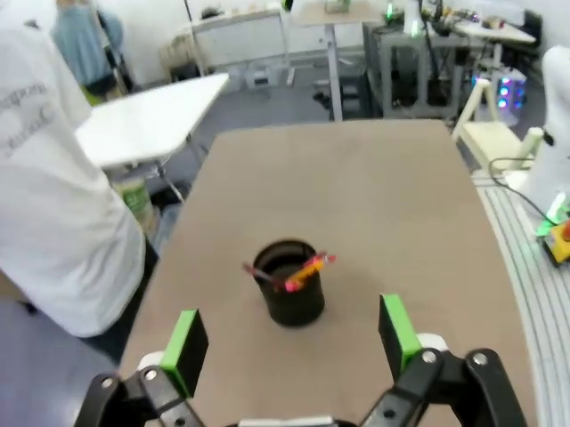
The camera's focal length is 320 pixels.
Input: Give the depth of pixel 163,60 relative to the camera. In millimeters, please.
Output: 3451
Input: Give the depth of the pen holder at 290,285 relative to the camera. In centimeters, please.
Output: 35.0
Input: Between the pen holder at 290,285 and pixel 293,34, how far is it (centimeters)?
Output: 404.7
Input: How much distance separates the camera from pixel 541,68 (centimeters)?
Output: 267.3
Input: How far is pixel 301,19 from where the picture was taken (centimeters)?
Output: 201.9
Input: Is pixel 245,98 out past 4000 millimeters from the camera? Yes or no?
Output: no
